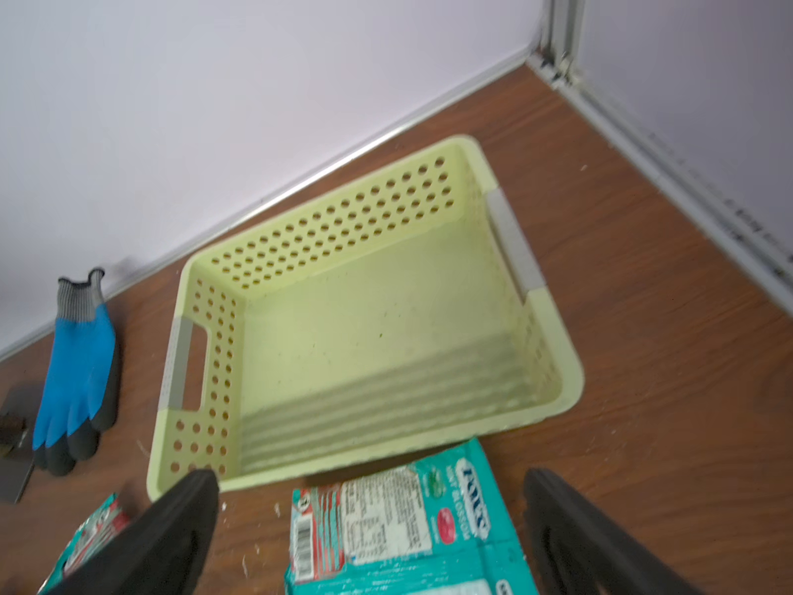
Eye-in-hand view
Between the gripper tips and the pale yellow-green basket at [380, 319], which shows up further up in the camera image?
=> The pale yellow-green basket at [380, 319] is further up in the camera image.
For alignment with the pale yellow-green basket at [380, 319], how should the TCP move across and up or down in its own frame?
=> It's 2.4 cm right and 7.4 cm down in the gripper's frame.
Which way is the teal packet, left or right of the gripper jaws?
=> I'd say right.
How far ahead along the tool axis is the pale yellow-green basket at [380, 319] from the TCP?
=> About 22.3 cm, forward only.
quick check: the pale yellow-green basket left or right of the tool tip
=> Hmm, right.
